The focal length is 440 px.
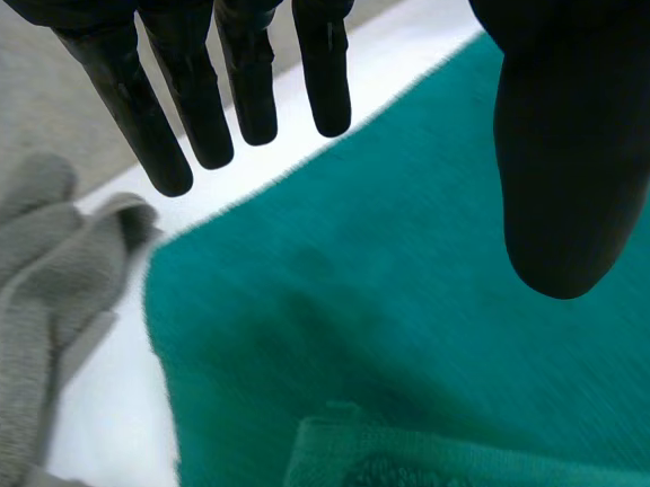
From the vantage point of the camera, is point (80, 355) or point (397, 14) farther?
point (397, 14)

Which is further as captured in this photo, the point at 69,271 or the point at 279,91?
the point at 279,91

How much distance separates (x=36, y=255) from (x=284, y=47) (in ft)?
2.01

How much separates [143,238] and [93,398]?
0.18m

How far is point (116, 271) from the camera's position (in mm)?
354

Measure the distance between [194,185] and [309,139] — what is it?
5.52 inches

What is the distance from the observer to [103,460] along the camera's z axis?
0.745 feet

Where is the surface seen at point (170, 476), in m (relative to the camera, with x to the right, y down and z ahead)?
(-0.072, 0.109, 0.204)

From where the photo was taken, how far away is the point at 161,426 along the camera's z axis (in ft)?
0.76

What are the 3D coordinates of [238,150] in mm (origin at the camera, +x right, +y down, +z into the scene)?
(-104, -112, 539)

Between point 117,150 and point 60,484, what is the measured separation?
58.0cm

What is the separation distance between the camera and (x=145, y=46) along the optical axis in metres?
0.67

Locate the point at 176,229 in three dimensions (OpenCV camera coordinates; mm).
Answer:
(-141, -13, 422)

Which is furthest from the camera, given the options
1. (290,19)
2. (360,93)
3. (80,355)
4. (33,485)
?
(290,19)

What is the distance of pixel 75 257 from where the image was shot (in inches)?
13.61

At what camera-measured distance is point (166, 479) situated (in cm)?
20.4

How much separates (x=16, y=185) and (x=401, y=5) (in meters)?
0.80

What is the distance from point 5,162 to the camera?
0.60m

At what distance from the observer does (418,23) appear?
71.3cm

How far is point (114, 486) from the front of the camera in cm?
21.1

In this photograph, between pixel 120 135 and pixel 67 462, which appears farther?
pixel 120 135

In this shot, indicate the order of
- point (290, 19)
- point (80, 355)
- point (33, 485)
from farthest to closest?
point (290, 19) > point (80, 355) > point (33, 485)

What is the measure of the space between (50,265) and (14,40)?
42.3 centimetres
